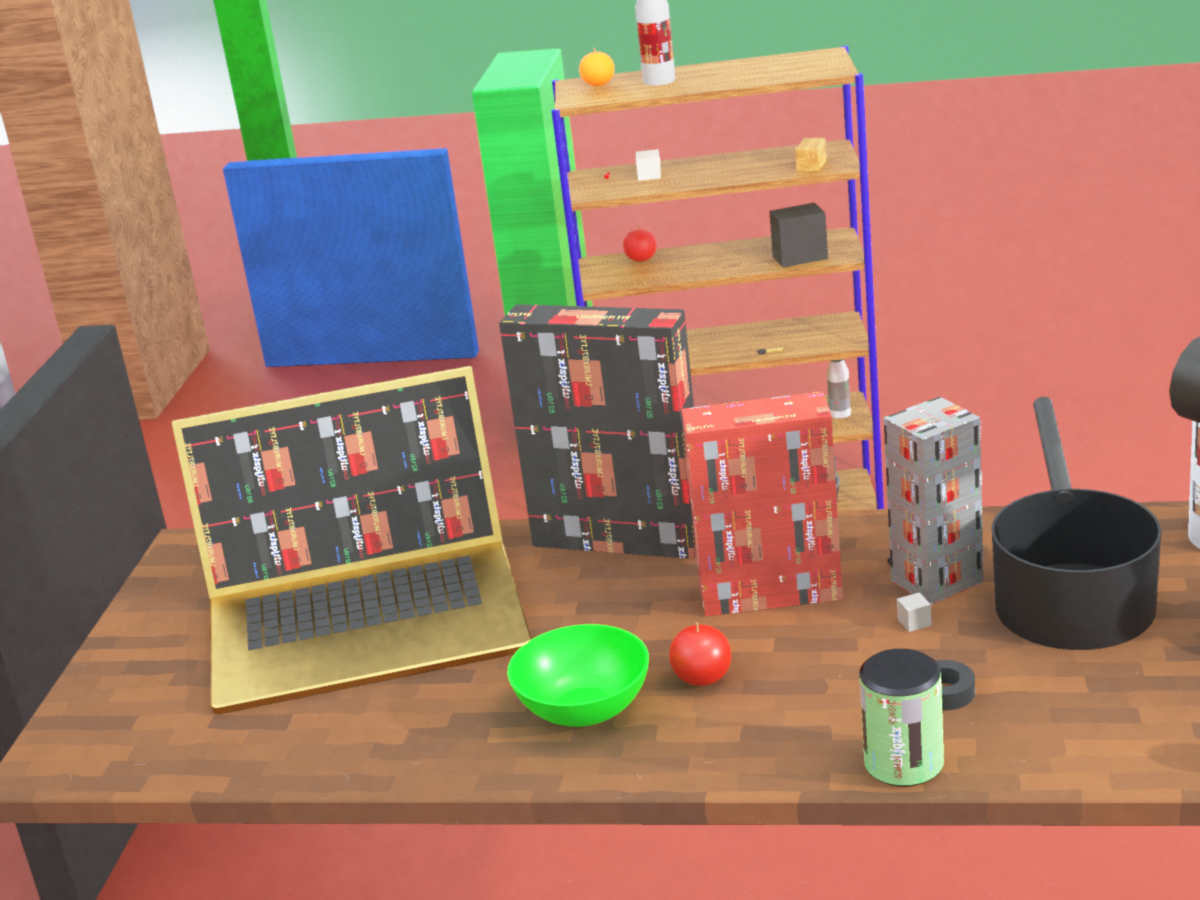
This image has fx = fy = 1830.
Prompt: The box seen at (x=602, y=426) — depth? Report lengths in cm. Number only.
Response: 206

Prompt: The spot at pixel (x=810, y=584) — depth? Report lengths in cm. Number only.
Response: 199

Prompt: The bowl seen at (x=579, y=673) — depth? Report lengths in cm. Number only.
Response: 191

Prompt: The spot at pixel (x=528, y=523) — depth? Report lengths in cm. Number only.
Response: 223

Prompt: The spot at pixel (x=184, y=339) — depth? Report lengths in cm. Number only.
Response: 468

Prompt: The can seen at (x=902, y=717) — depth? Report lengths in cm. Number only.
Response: 166

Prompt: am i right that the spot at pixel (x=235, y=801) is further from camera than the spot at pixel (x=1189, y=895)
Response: No.

